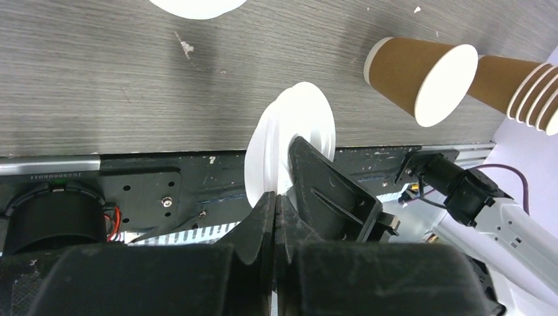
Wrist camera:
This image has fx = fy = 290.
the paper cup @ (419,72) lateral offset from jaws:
0.140 meters right
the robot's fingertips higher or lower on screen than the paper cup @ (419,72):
lower
